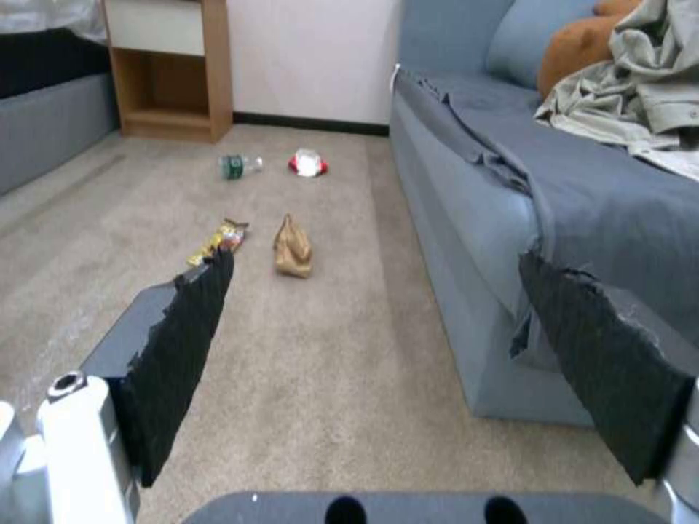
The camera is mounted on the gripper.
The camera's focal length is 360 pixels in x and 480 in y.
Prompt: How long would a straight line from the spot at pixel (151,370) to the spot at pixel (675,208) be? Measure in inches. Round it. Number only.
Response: 22

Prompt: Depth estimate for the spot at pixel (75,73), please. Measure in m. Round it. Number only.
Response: 1.35

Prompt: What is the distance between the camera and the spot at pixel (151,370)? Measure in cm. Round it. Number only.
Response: 7

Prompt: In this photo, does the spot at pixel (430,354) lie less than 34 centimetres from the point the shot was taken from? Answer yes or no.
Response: no

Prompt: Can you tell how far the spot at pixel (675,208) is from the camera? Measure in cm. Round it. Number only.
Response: 43

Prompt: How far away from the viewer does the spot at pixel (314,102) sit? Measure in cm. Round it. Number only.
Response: 184

